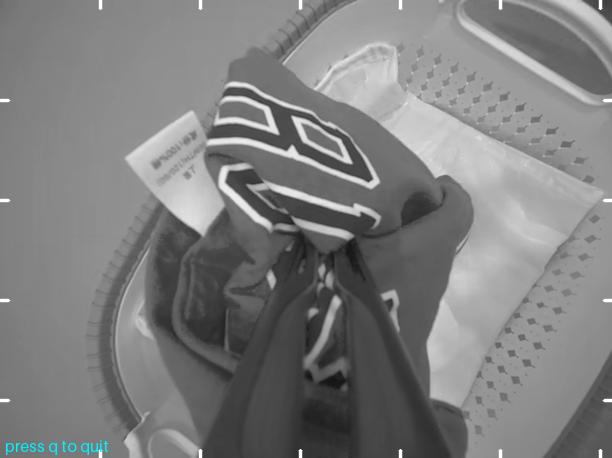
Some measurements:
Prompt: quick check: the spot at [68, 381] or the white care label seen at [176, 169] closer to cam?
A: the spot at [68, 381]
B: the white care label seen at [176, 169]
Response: B

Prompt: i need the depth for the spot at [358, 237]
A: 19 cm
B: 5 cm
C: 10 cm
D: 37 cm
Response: C

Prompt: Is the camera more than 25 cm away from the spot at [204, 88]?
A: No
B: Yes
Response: B

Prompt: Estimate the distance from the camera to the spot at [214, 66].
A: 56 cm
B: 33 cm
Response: B

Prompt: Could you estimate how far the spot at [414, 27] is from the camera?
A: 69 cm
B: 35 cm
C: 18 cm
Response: C

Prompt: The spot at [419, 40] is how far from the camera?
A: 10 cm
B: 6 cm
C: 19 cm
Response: C

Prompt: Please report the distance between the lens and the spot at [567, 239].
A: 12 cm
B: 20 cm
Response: B

